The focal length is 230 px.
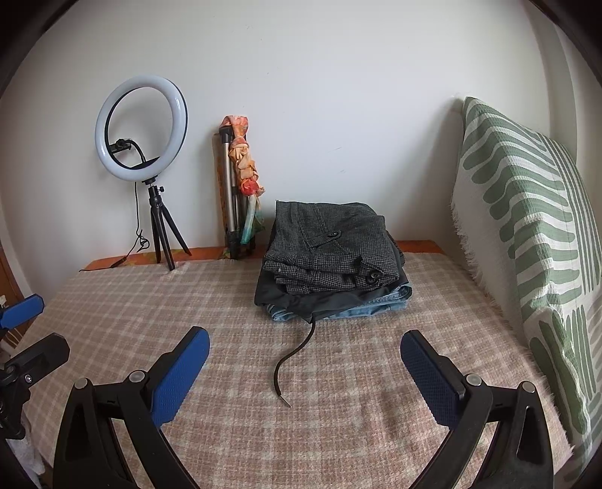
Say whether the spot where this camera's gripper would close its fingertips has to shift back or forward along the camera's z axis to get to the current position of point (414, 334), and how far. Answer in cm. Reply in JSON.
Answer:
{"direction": "back", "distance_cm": 3.4}

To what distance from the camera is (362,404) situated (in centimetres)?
22.5

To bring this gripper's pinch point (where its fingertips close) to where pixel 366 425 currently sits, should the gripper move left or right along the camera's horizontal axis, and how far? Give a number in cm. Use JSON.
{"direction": "right", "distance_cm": 6.7}

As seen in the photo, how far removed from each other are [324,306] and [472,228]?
38.2 cm

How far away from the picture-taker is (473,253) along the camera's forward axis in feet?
1.35

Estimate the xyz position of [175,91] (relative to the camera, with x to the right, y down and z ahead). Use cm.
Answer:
(-26.2, -33.9, 32.3)

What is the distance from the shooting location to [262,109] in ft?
1.42

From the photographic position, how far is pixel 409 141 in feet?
1.53

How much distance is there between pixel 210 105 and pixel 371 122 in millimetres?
374

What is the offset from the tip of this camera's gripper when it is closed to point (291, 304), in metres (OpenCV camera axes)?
(-0.019, 0.030, 0.200)

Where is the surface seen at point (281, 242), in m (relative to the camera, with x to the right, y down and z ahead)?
(-0.039, -0.028, 0.401)

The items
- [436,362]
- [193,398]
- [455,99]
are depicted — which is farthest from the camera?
[455,99]

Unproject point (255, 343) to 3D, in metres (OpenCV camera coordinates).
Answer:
(-0.071, 0.123, 0.316)

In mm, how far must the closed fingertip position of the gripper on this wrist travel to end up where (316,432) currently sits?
166

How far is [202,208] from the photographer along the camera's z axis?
0.55 m

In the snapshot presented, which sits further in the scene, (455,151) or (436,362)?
(455,151)

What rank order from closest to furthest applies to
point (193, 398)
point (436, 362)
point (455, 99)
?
1. point (436, 362)
2. point (193, 398)
3. point (455, 99)

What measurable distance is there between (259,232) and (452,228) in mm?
549

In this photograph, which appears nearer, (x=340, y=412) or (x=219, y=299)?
(x=340, y=412)

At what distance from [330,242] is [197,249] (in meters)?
0.40

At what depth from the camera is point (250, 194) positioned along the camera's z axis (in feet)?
1.53

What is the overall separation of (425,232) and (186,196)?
0.65 meters

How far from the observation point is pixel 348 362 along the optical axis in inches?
11.15

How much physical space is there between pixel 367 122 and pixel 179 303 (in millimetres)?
553

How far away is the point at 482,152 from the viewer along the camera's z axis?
1.192 feet

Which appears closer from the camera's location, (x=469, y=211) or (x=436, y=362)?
(x=436, y=362)

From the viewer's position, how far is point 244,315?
368 mm
